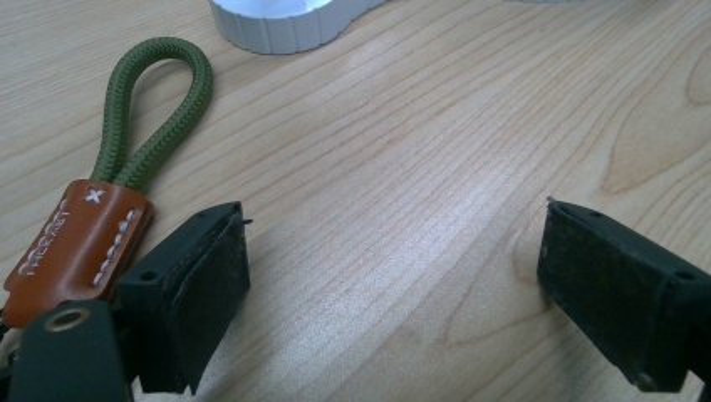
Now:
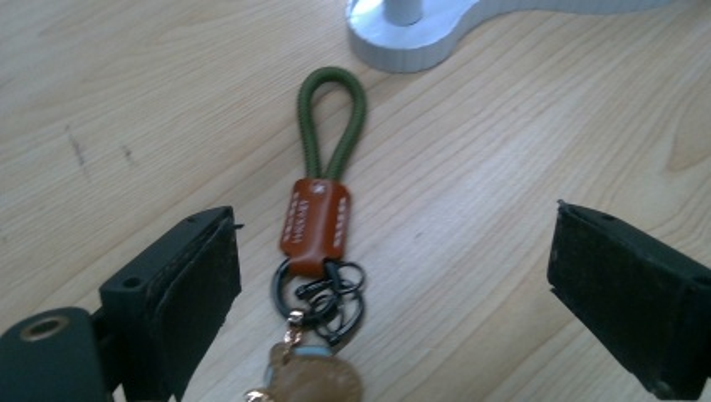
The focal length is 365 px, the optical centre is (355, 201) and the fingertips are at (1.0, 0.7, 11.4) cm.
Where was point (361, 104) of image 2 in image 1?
[199, 87]
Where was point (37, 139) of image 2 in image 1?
out of view
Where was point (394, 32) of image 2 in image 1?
[260, 2]
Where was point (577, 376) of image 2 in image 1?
out of view
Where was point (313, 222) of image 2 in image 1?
[70, 244]
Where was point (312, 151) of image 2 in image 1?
[111, 147]
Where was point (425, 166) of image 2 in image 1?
[274, 173]
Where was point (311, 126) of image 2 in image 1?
[125, 114]
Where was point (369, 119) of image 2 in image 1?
[214, 109]
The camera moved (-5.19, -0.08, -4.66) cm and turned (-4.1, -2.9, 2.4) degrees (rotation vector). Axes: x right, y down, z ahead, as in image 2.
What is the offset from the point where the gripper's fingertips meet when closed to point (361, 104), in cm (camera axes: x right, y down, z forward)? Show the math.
Same point in image 1: (199, 87)
Lens distortion: small
With the camera's turn undone = (199, 87) rotated by (4.1, 2.9, -2.4) degrees = (212, 67)
Disparity in x = 212 - 361 = -149 px
Pixels from centre = 212 - 355 = -143 px
Depth = (focal length * move right - pixels from centre * move ahead) / disparity = (365 * (-5.19) - (-143) * (-4.66)) / (-149) = (-1894.35 - 666.38) / (-149) = -2560.73 / (-149) = 17.2 cm
Right of the camera = (x - centre x) * depth / focal length = (361 - 355) * 17.2 / 365 = 0.3 cm
Down from the camera = (y - centre y) * depth / focal length = (104 - 201) * 17.2 / 365 = -4.6 cm
Offset = (right, down, depth) - fingertips = (0.3, -4.6, 17.2) - (1.0, 0.7, 11.4) = (-0.7, -5.3, 5.8) cm
If I closed now, would that point be between the fingertips? no
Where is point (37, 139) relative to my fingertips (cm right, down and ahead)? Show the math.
Same point in image 1: out of view, so can't triangulate
Depth by eye: about 18.5 cm
Right of the camera: about -16.3 cm
Down from the camera: about -3.2 cm
Offset = (right, down, depth) - fingertips = (-16.3, -3.2, 18.5) - (1.0, 0.7, 11.4) = (-17.3, -3.9, 7.1) cm
If I closed now, would that point be between the fingertips? no
